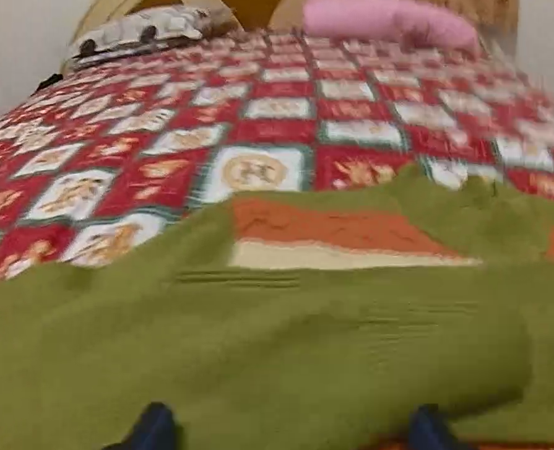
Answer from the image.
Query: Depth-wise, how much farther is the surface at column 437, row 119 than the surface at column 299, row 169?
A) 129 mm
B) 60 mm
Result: A
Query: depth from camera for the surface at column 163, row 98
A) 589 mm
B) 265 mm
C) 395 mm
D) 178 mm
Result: A
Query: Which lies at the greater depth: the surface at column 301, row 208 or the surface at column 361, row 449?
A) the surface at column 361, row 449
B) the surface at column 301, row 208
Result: B
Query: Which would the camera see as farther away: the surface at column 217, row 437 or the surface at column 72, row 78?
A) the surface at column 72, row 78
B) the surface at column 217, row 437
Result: A
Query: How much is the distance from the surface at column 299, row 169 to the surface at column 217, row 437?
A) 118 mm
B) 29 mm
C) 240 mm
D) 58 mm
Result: C
